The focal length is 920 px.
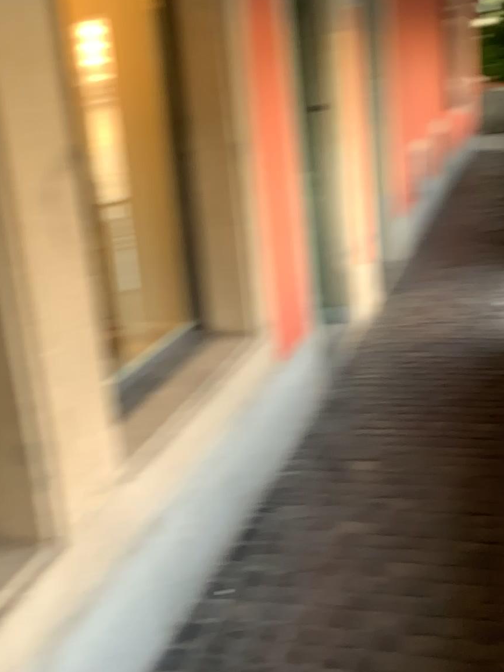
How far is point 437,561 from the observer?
108 inches

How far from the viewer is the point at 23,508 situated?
1997mm

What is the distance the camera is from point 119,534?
7.26ft

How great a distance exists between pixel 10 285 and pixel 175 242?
1.65 meters

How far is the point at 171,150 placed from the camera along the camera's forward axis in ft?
11.1

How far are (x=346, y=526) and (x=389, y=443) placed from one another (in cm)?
70

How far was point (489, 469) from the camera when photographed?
3.31 meters

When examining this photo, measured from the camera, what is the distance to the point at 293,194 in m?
3.74

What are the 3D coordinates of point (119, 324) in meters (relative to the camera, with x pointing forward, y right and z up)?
(3.51, -0.50, 0.04)

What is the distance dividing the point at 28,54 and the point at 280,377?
76.1 inches

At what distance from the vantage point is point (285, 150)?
361 centimetres

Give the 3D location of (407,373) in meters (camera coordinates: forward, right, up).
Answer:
(4.43, 0.75, -0.18)

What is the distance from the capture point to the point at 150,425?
261 cm

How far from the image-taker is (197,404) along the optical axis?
2.81 metres

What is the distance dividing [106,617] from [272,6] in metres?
2.19

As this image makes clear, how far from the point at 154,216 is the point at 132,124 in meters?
0.35

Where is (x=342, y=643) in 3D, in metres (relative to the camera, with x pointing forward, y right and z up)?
(2.39, 0.23, -0.80)
